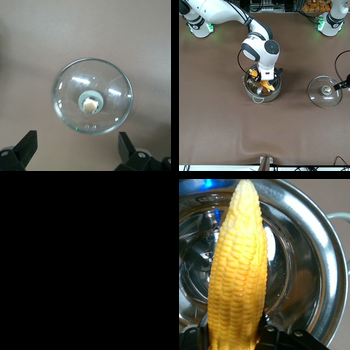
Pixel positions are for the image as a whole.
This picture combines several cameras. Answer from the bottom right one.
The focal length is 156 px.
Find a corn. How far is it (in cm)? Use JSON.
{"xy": [239, 262], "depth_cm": 11.0}
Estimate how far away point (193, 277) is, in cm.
22.8
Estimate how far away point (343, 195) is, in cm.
26.4
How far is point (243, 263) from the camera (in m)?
0.110
